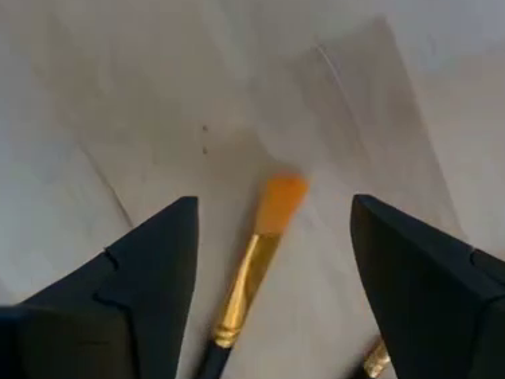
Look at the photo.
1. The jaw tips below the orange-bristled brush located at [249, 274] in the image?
No.
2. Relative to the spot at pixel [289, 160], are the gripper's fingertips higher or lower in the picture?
Lower.
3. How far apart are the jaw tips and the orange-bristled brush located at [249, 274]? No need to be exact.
Roughly 0.03m.
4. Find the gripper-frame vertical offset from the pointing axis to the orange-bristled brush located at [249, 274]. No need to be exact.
0.03m down.
